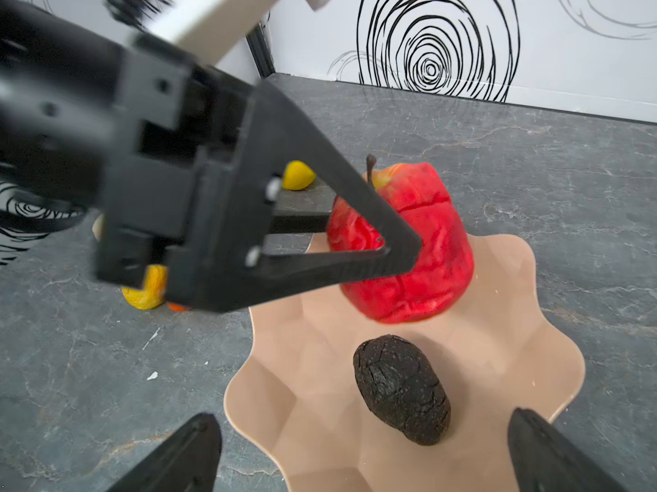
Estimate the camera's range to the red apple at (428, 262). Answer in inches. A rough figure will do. 5
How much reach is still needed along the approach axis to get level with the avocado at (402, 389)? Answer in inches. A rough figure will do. 3
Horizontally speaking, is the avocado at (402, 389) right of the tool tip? Yep.
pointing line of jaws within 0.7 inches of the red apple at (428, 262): Nope.
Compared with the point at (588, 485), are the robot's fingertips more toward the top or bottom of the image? Top.
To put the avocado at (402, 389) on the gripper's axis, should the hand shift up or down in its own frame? down
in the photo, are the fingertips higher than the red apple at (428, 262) Nope.
